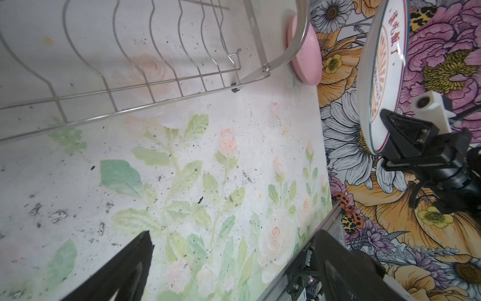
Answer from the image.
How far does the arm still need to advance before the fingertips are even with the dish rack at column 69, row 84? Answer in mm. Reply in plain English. Looking down the gripper's axis, the fingertips are behind the dish rack at column 69, row 84 by 112 millimeters.
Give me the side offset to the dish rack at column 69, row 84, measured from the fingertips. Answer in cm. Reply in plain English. I need to move sideways to line up with the dish rack at column 69, row 84, and the move is 15.9 centimeters to the left.
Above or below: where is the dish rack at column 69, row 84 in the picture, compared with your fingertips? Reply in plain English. In the picture, the dish rack at column 69, row 84 is above the fingertips.
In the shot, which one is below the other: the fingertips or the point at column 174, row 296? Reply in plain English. The point at column 174, row 296 appears below the fingertips in the shot.
